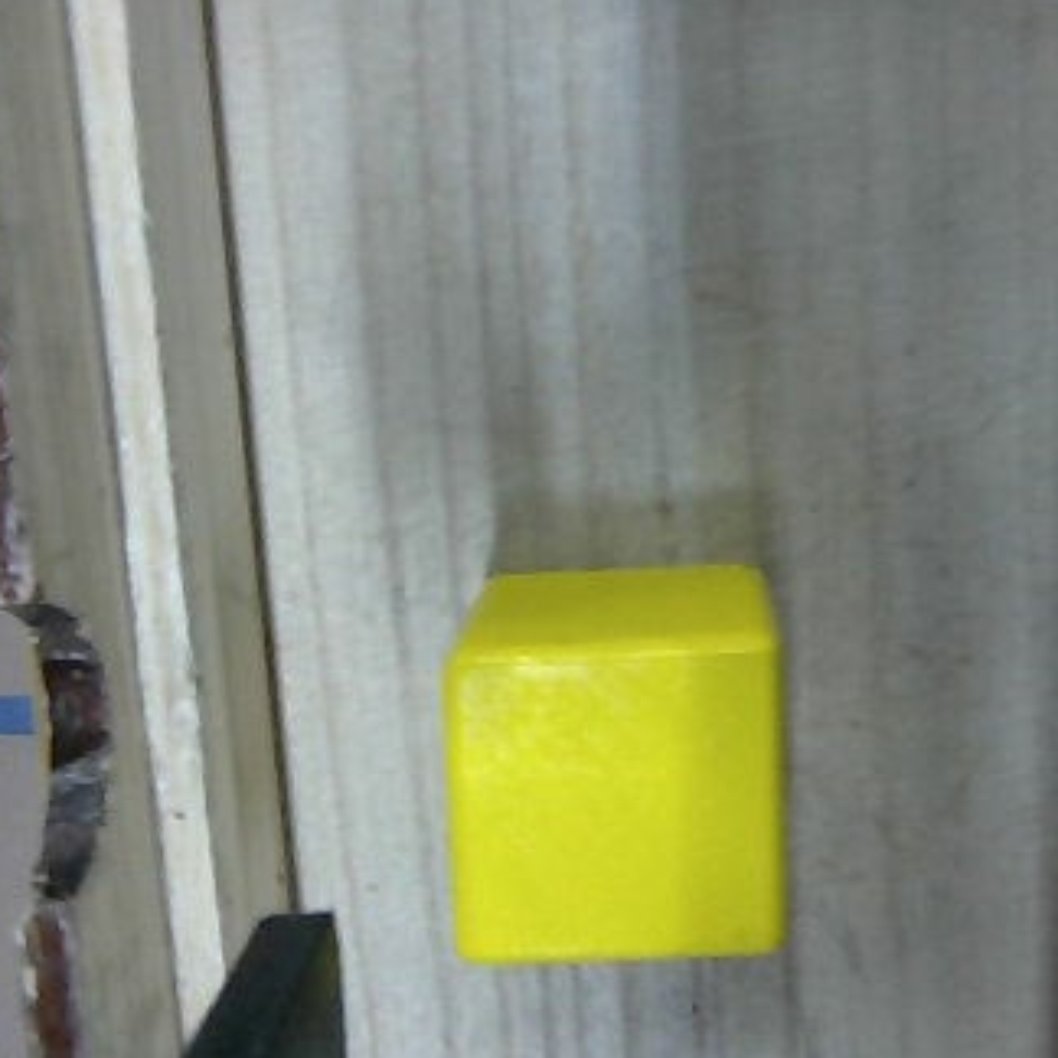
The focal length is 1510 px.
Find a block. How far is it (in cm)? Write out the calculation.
Pixel: (615, 729)
Endpoints: (448, 771), (781, 758)
Apparent span = √((781 − 448)² + (771 − 758)²) = 333 px
Physical span ≈ 4.7 cm
Depth = focal length × physical span ÷ apparent span = 1510 × 4.7 ÷ 333 = 21.3 cm
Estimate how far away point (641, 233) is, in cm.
25.0
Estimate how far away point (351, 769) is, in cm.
26.6
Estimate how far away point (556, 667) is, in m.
0.213
